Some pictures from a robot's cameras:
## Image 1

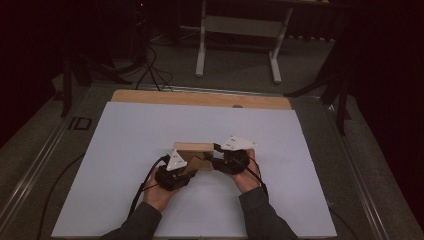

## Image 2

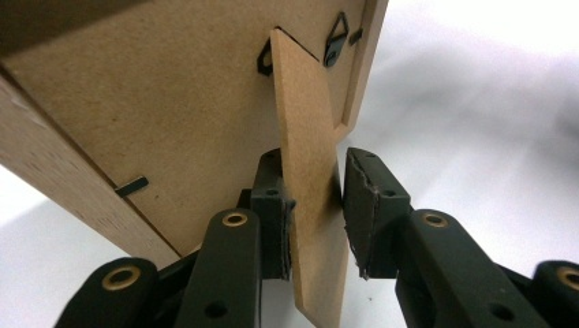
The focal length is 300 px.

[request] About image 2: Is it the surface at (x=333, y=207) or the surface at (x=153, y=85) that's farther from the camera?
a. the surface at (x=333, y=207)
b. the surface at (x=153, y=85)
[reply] a.
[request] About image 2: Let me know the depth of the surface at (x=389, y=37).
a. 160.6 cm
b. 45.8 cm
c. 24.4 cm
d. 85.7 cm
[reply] c.
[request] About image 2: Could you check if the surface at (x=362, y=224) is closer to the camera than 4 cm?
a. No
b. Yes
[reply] a.
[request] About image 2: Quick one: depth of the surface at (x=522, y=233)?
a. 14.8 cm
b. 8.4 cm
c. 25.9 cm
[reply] a.
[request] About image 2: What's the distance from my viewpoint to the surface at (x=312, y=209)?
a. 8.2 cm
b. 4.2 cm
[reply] a.
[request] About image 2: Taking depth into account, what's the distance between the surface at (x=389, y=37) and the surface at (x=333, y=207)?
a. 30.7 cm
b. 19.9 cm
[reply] b.
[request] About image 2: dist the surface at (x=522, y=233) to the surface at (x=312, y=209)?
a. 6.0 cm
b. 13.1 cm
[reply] b.
